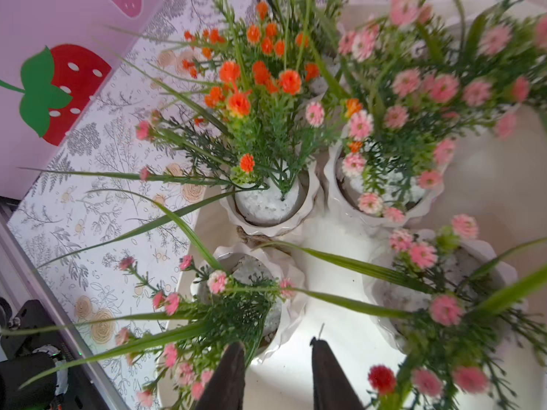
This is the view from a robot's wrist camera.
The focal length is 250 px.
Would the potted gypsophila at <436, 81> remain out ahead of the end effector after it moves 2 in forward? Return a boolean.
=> true
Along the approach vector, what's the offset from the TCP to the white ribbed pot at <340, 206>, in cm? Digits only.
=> 11.4
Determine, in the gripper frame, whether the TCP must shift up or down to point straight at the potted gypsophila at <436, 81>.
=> up
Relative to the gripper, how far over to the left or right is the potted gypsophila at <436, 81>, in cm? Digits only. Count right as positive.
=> 7.1
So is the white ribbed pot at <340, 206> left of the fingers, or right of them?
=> right
